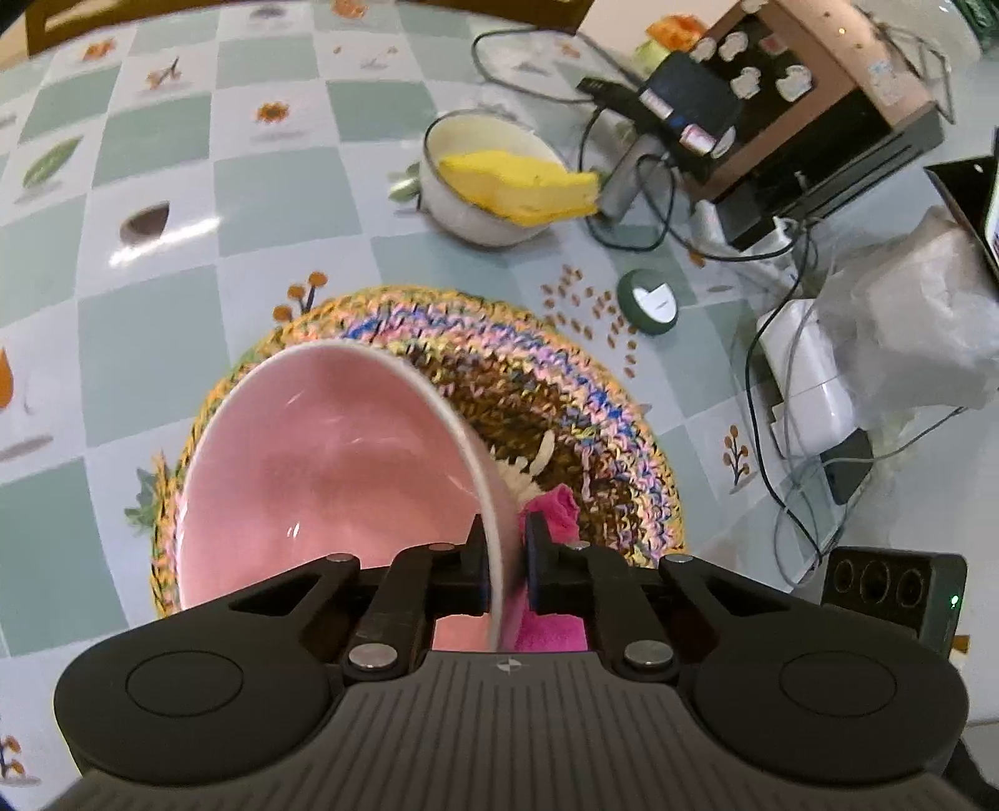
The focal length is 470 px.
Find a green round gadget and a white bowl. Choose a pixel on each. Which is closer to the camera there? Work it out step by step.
Green round gadget: at (647, 299), depth: about 37.9 cm
White bowl: at (462, 130), depth: about 30.2 cm
Comparison: 30.2 < 37.9
Closer: white bowl
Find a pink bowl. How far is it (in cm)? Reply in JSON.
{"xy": [334, 448], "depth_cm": 17.0}
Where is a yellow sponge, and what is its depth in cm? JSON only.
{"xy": [529, 193], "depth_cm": 26.1}
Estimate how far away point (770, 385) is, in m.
0.46
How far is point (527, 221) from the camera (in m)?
0.27
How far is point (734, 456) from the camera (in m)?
0.40
